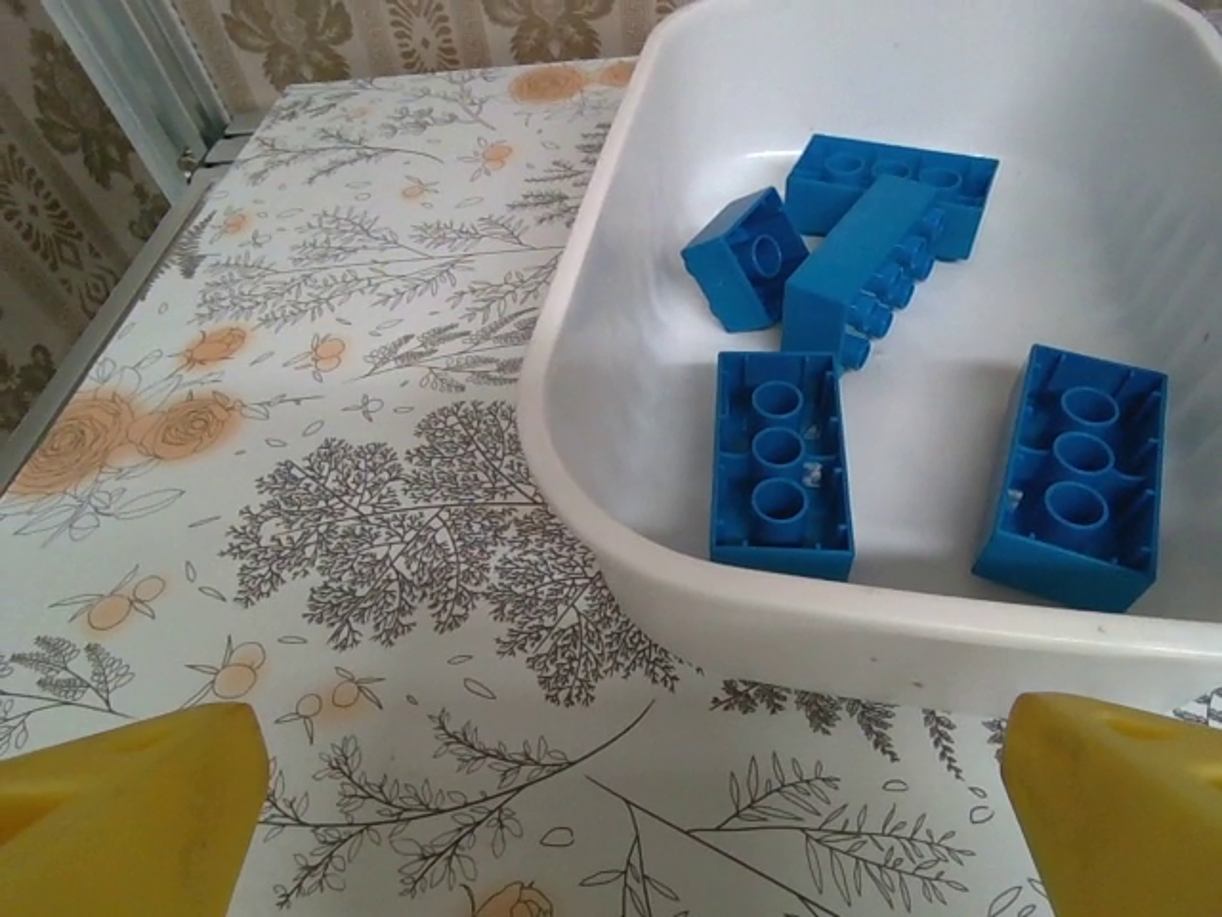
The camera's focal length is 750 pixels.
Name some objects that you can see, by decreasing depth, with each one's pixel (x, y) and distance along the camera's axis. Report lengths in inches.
1. blue toy building block: [833, 172], 9.9 in
2. white plastic bin: [1102, 232], 9.5 in
3. blue toy building block: [743, 258], 8.9 in
4. blue toy building block: [869, 266], 8.2 in
5. blue toy building block: [781, 495], 7.0 in
6. blue toy building block: [1074, 520], 6.7 in

